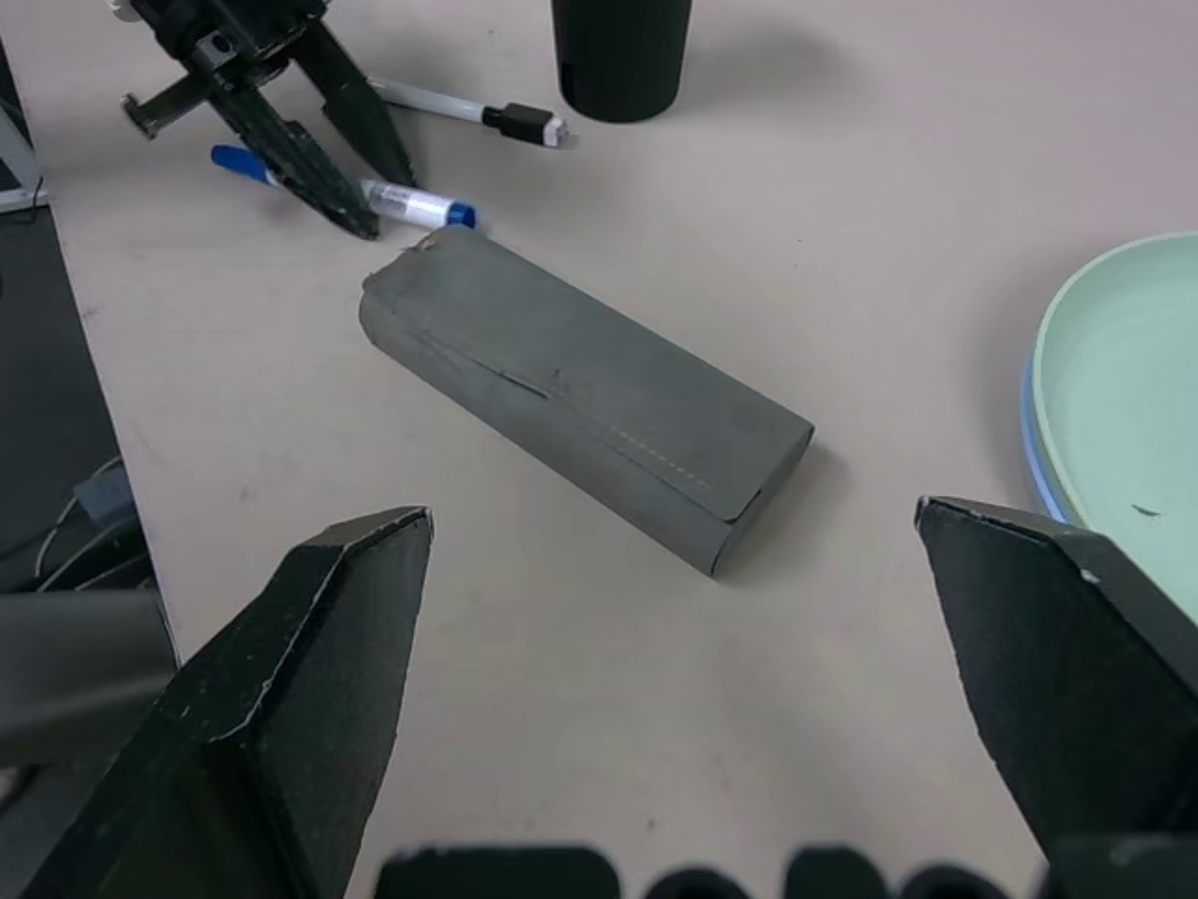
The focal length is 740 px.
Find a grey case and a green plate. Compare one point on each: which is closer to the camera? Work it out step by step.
Grey case: at (684, 450), depth ~ 22.1 cm
Green plate: at (1116, 345), depth ~ 26.8 cm
Depths: 22.1 < 26.8
Closer: grey case
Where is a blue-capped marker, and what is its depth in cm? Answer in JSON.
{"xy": [425, 210], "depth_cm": 30.8}
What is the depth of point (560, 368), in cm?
23.8
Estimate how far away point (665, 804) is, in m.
0.191
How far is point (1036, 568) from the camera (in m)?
0.077
